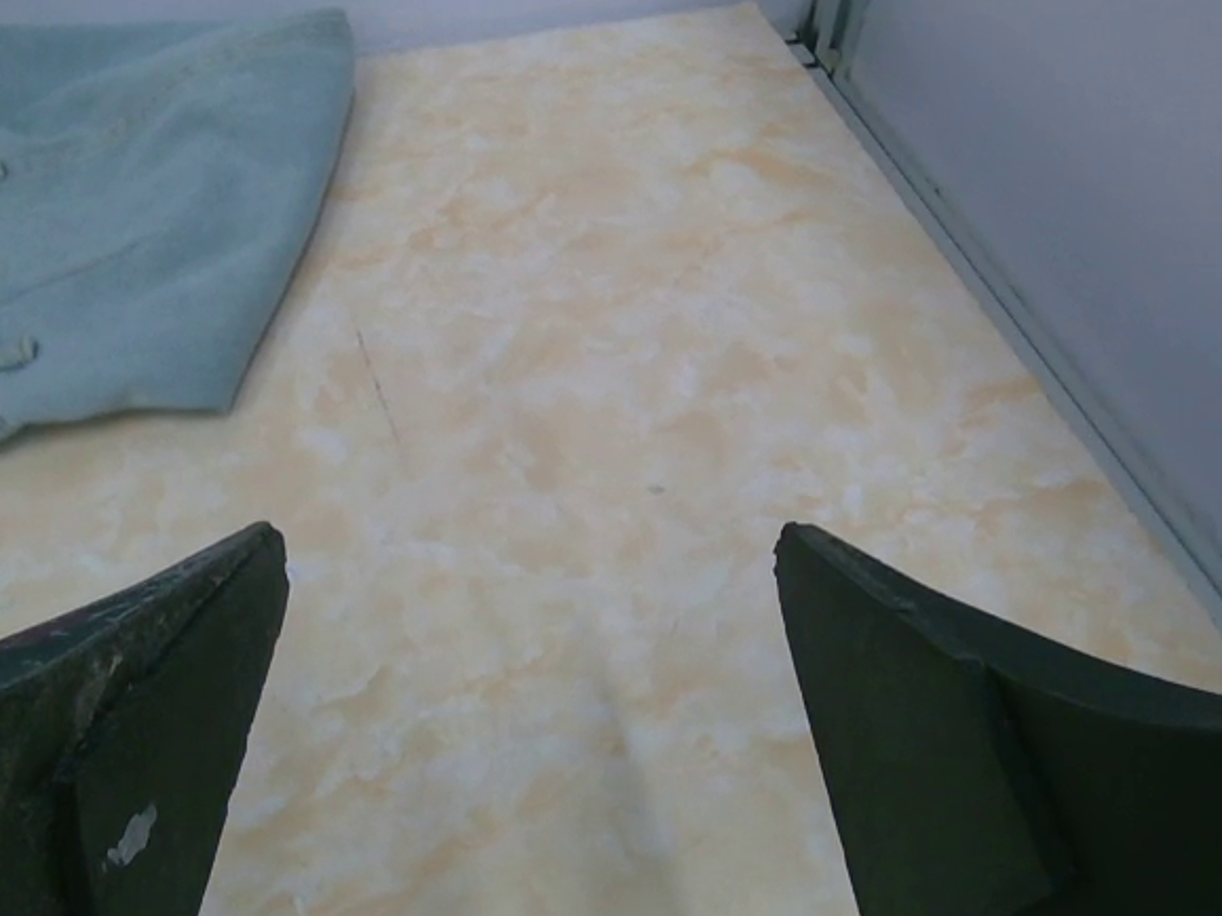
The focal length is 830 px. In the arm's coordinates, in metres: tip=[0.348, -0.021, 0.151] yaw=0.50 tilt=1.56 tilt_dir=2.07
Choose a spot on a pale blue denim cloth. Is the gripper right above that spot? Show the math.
Pale blue denim cloth: at (104, 188)
Spot straight below the gripper: (558, 773)
Gap right in the image ≈ -0.215 m
Gap up in the image ≈ 0.259 m
Image right, in the arm's axes = (cos(yaw), sin(yaw)) = (cos(0.50), sin(0.50)) = (0.878, 0.479)
Image up, in the arm's axes = (-sin(yaw), cos(yaw)) = (-0.479, 0.878)
Move = gap right × image right + gap up × image up = -0.215 × (0.878, 0.479) + 0.259 × (-0.479, 0.878) = (-0.313, 0.124) m
New position = tip + move = (0.348, -0.021) + (-0.313, 0.124) = (0.035, 0.103) m
Length of the move = √((-0.313)² + 0.124²) = 0.337 m
Lined up (within 0.02 m)? 0.337 ≥ 0.02, so no
